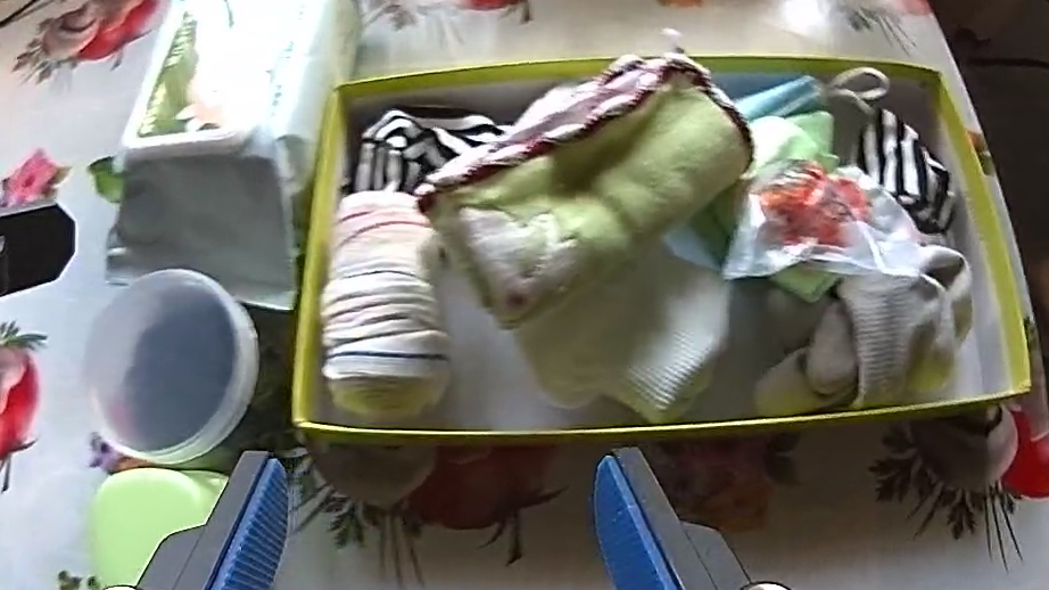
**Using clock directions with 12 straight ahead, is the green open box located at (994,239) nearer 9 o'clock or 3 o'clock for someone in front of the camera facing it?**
9 o'clock

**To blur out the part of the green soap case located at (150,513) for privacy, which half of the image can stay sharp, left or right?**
right

